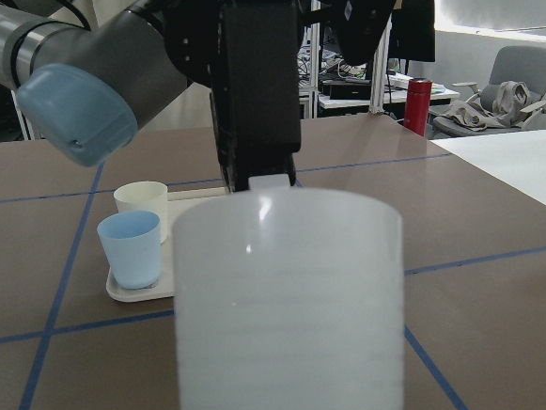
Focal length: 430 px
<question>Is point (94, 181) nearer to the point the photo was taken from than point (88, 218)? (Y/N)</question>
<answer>N</answer>
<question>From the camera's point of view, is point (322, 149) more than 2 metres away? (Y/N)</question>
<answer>N</answer>
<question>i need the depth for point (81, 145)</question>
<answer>0.281 metres</answer>
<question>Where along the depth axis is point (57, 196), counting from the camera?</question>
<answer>0.851 metres</answer>
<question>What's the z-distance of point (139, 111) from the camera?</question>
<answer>0.293 metres</answer>
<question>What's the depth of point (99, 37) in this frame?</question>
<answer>0.279 metres</answer>
